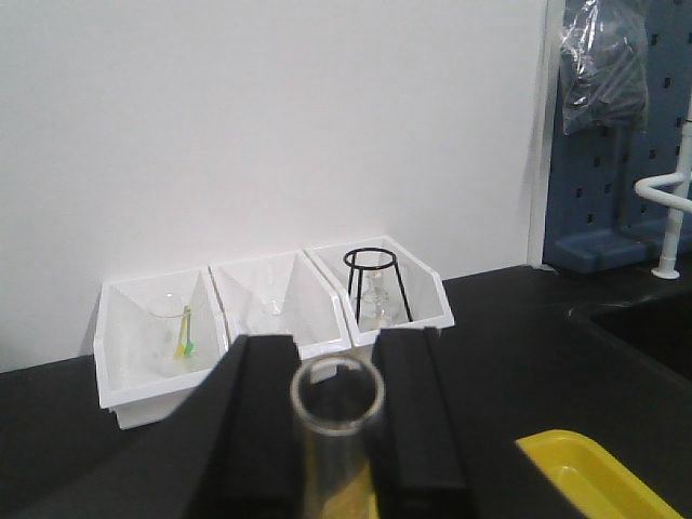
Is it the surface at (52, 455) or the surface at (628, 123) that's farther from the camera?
The surface at (628, 123)

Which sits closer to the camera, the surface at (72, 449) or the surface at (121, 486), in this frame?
The surface at (121, 486)

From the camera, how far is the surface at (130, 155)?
77.2 cm

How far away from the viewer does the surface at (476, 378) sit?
73.6 cm

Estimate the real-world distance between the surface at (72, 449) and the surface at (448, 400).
68.2 cm

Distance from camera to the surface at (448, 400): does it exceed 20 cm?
No

